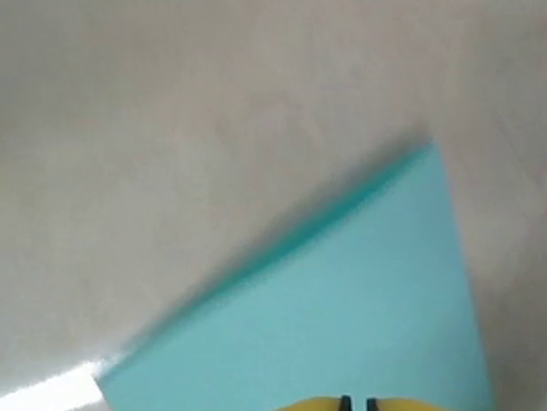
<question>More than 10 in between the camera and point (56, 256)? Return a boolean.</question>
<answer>false</answer>
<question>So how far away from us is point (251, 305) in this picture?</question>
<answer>6.3 in</answer>
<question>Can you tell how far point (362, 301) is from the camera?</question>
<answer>7.1 in</answer>
